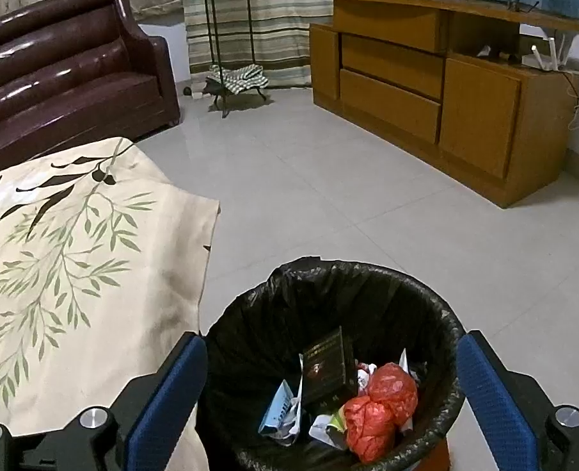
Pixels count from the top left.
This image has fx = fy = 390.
Query: Does the spot at (28, 375) lie farther from the camera than the spot at (443, 107)? True or false?
Result: False
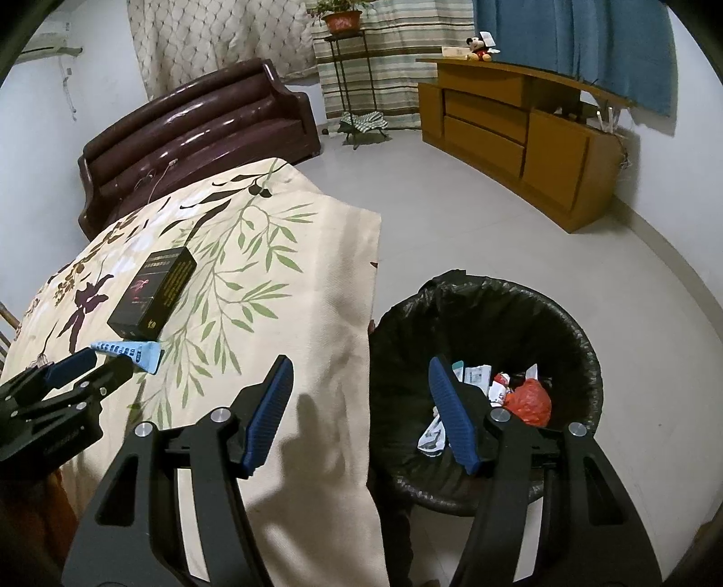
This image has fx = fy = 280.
Query: Does the spot at (277, 67) lie farther from the camera than the spot at (311, 218)? True or false?
Result: True
